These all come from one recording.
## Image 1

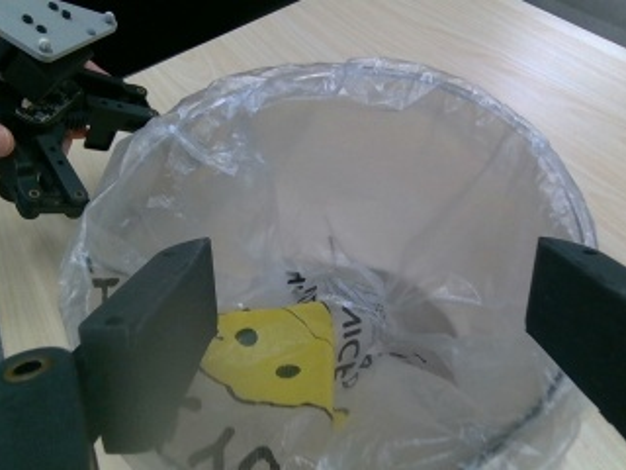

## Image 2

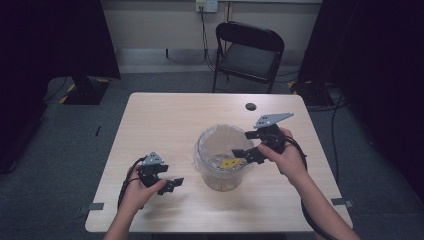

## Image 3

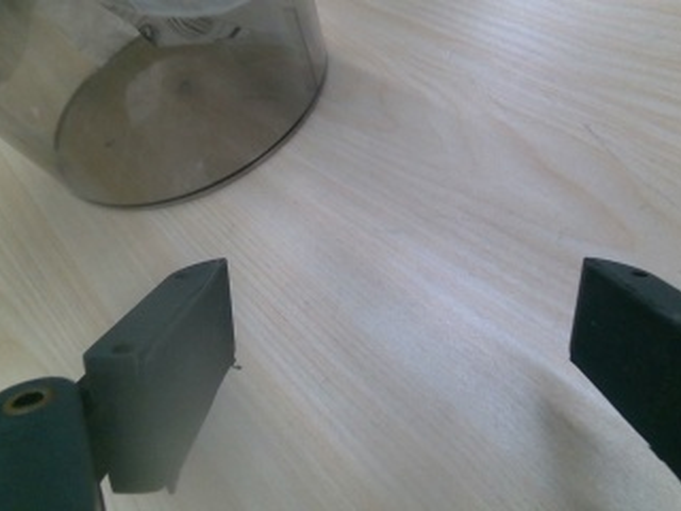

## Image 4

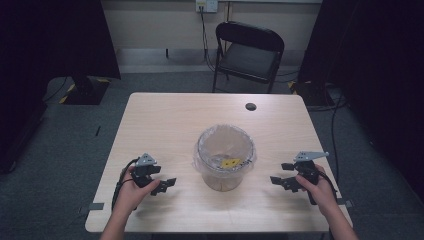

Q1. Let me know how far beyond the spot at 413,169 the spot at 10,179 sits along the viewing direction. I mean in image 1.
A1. roughly 7.7 cm

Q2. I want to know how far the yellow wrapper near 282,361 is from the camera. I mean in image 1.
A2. roughly 14.8 cm

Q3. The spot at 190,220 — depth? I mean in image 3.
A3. roughly 18.6 cm

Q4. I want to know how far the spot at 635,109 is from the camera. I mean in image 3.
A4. roughly 16.2 cm

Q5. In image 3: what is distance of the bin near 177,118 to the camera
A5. roughly 17.3 cm

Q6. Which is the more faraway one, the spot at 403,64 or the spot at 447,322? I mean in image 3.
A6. the spot at 403,64

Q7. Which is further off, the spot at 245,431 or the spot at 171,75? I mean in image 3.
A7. the spot at 171,75

